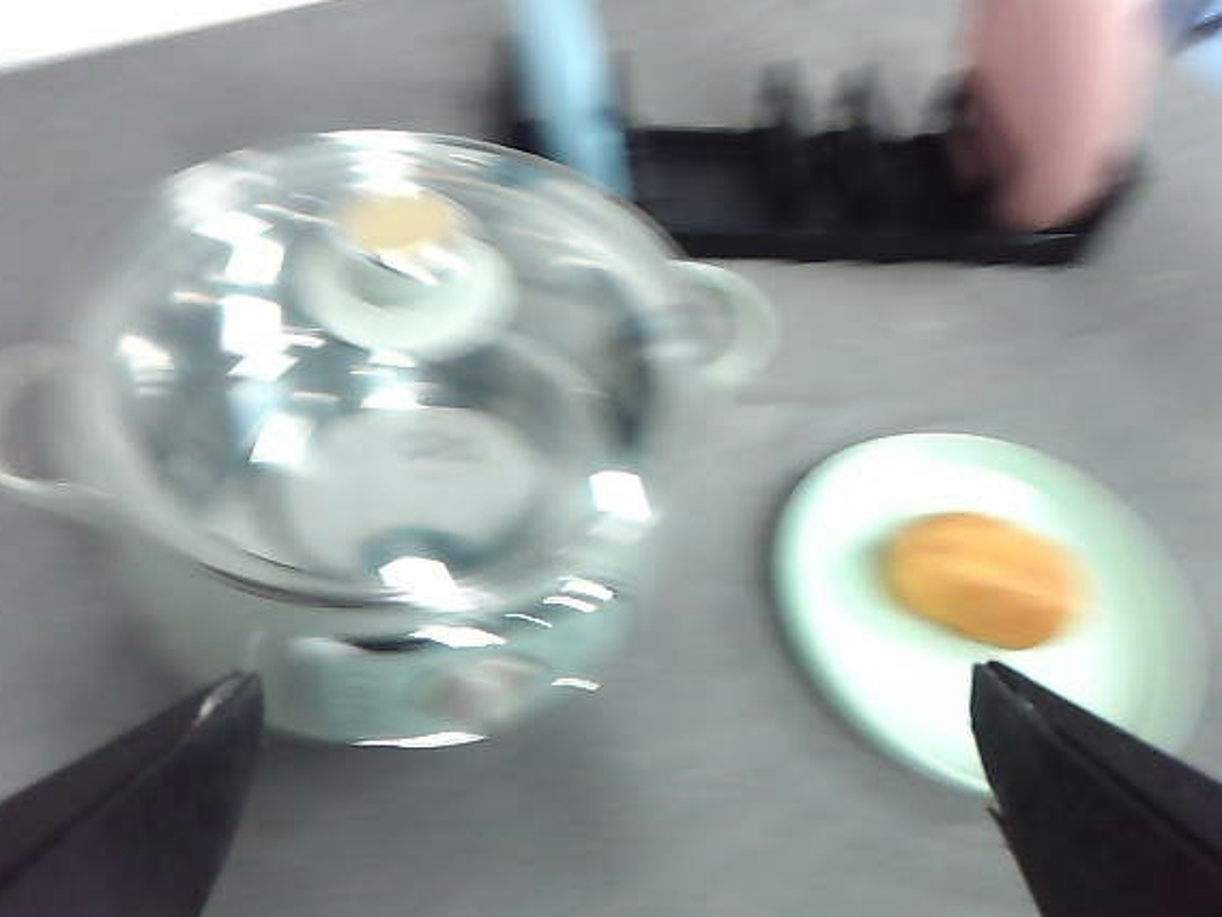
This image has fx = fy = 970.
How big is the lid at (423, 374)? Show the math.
True span ≈ 22.6 cm
Endpoints: (85, 332), (682, 407)
Span in the image = sqrt((682 - 85)^2 + (407 - 332)^2) = 602 px
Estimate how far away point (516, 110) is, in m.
0.664
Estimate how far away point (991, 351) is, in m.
0.639
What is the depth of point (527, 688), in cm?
35.2
